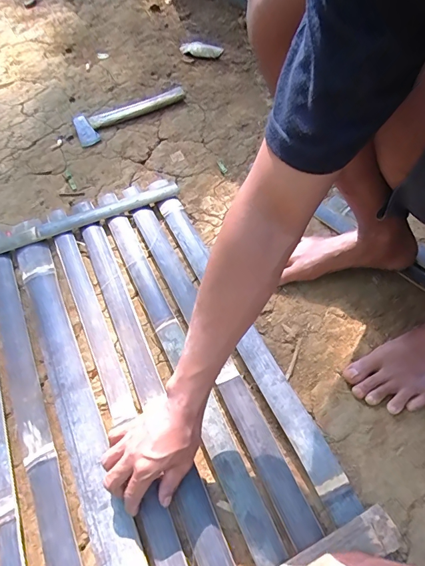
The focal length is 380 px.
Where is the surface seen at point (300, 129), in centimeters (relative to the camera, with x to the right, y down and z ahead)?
(6.7, -11.7, 28.8)

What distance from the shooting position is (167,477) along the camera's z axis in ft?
1.459

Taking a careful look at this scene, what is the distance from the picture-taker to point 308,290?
628mm

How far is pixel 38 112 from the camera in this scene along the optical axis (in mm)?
903

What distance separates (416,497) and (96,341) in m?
0.474

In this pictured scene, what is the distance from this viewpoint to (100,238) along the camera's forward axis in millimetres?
694

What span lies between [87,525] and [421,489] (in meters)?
0.412

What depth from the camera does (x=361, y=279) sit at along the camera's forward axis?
2.054 ft

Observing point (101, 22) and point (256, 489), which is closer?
point (256, 489)

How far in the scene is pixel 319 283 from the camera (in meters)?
0.629

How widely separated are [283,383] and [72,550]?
1.072 ft

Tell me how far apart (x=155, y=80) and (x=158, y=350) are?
71.2cm

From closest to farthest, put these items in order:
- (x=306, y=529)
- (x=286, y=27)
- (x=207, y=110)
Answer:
(x=286, y=27) → (x=306, y=529) → (x=207, y=110)

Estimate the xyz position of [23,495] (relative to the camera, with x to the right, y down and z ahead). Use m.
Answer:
(-0.246, 0.277, 0.493)

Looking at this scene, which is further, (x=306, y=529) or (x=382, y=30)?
(x=306, y=529)

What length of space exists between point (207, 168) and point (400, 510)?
661 mm

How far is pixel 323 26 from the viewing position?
0.824 feet

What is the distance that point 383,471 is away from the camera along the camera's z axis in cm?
48.5

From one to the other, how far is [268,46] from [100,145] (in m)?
0.576

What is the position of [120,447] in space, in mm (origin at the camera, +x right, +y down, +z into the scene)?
(-108, 194, 445)

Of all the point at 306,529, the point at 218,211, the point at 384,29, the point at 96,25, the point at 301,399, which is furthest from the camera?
the point at 96,25

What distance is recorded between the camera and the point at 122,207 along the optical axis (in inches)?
28.47

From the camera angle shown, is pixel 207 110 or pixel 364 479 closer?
pixel 364 479
